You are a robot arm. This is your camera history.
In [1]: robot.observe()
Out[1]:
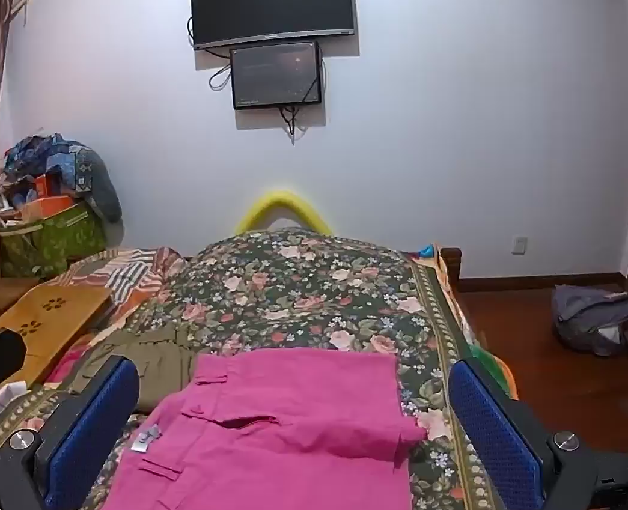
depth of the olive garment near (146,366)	0.55 meters.
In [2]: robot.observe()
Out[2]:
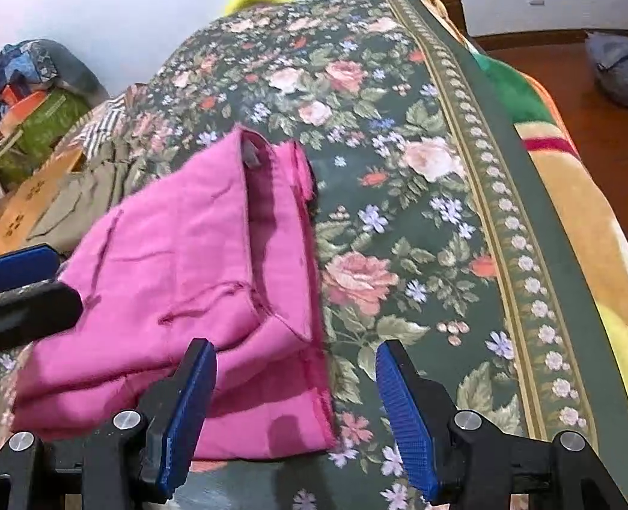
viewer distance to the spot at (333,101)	0.38 meters.
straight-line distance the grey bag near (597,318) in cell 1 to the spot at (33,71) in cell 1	3.13 meters.
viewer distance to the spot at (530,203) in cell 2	0.25 meters.
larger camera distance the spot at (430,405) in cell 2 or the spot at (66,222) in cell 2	The spot at (66,222) in cell 2.
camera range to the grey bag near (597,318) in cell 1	1.19 meters.
